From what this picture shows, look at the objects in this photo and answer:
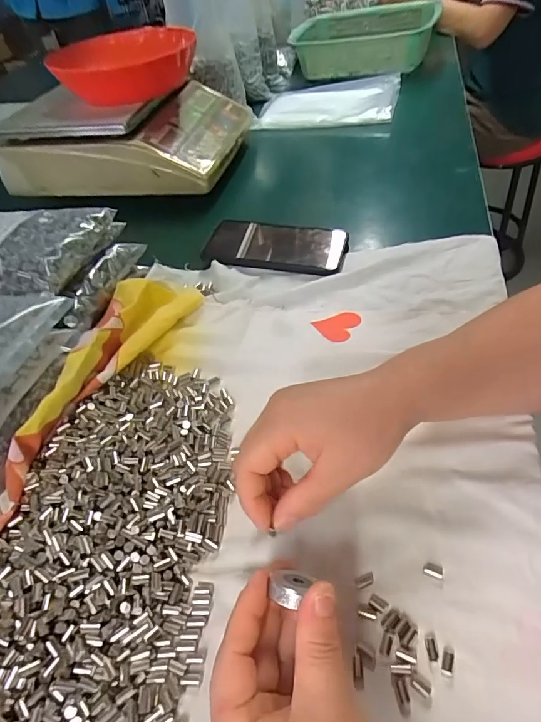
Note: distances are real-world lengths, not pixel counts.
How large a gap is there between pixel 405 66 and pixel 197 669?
1045mm

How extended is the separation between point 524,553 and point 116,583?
25.1cm

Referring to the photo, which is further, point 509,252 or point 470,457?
point 509,252

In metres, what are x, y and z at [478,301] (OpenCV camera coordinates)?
(0.202, -0.055, 0.406)

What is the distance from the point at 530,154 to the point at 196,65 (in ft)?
3.371

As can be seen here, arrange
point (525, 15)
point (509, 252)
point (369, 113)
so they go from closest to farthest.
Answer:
1. point (369, 113)
2. point (525, 15)
3. point (509, 252)

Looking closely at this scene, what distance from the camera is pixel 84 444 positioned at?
339 mm

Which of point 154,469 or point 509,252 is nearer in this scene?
point 154,469

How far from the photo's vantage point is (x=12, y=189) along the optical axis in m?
0.663

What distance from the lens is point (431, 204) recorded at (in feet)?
1.756

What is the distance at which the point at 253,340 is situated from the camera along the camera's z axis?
407mm

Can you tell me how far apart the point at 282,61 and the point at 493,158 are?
0.673 metres

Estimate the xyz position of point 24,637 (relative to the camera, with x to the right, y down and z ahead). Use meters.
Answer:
(-0.138, 0.157, 0.244)

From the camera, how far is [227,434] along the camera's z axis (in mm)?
346

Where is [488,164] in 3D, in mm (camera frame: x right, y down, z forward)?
(644, -571, 1247)

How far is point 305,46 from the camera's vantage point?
88.2 cm

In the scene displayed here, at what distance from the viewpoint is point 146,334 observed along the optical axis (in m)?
0.410

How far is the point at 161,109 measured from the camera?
2.070 ft

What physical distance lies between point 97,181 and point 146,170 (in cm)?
7.9

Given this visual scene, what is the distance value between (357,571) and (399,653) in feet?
0.157

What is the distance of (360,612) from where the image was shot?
242 millimetres

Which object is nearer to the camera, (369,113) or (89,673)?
(89,673)

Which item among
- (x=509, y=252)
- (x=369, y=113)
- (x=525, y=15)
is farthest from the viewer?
(x=509, y=252)
